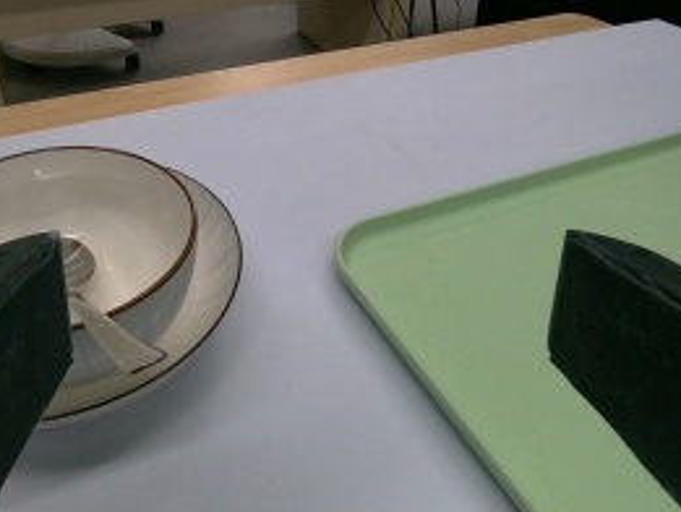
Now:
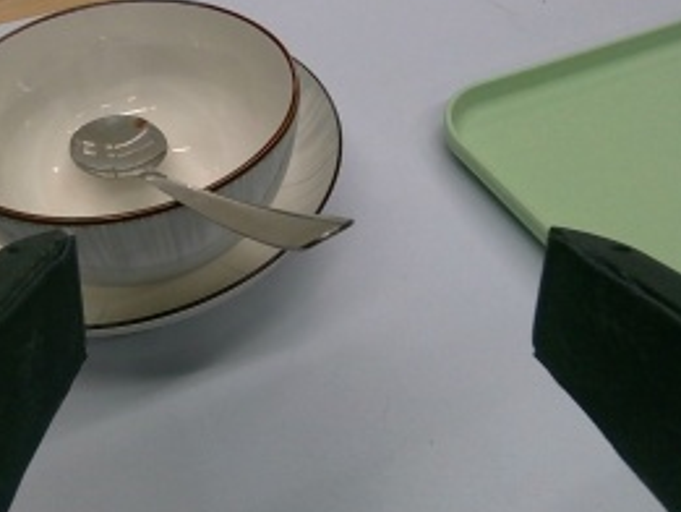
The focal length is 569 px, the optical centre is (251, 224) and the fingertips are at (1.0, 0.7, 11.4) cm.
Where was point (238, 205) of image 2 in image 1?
[121, 332]
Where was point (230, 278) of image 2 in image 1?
[136, 382]
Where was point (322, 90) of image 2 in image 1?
[231, 223]
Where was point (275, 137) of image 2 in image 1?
[173, 266]
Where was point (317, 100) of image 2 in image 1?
[225, 233]
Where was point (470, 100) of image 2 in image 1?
[360, 232]
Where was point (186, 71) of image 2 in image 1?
[115, 205]
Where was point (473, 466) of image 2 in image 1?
out of view
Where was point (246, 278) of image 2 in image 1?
[147, 382]
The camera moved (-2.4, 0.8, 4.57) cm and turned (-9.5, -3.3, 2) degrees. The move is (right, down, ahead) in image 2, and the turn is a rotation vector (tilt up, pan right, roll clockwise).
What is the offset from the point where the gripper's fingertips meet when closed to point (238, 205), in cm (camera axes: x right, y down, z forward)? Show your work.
Same point in image 1: (121, 332)
Lens distortion: small
Without the rotation = (121, 332) rotated by (9.5, 3.3, -2) degrees = (159, 239)
Parallax in x = 159 - 238 = -79 px
Pixels from centre = 159 - 251 = -92 px
Depth = (focal length * move right - pixels from centre * move ahead) / parallax = (569 * (-2.4) - (-92) * 4.57) / (-79) = (-1365.6 - (-420.44)) / (-79) = -945.16 / (-79) = 12.0 cm
Right of the camera = (x - centre x) * depth / focal length = (238 - 251) * 12.0 / 569 = -0.3 cm
Down from the camera = (y - centre y) * depth / focal length = (205 - 224) * 12.0 / 569 = -0.4 cm
From the fingertips = (right, down, depth) - fingertips = (-0.3, -0.4, 12.0) - (1.0, 0.7, 11.4) = (-1.3, -1.1, 0.6) cm
If I closed now, would that point be between the fingertips? maybe
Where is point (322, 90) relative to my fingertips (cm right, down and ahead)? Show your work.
Same point in image 1: (231, 223)
Lens distortion: small
Without the rotation = (231, 223) rotated by (9.5, 3.3, -2) degrees = (262, 128)
Parallax in x = 262 - 322 = -60 px
Pixels from centre = 262 - 251 = 11 px
Depth = (focal length * move right - pixels from centre * move ahead) / parallax = (569 * (-2.4) - 11 * 4.57) / (-60) = (-1365.6 - 50.27) / (-60) = -1415.87 / (-60) = 23.6 cm
Right of the camera = (x - centre x) * depth / focal length = (322 - 251) * 23.6 / 569 = 2.9 cm
Down from the camera = (y - centre y) * depth / focal length = (90 - 224) * 23.6 / 569 = -5.6 cm
From the fingertips = (right, down, depth) - fingertips = (2.9, -5.6, 23.6) - (1.0, 0.7, 11.4) = (1.9, -6.3, 12.2) cm
If I closed now, would that point be between the fingertips? no
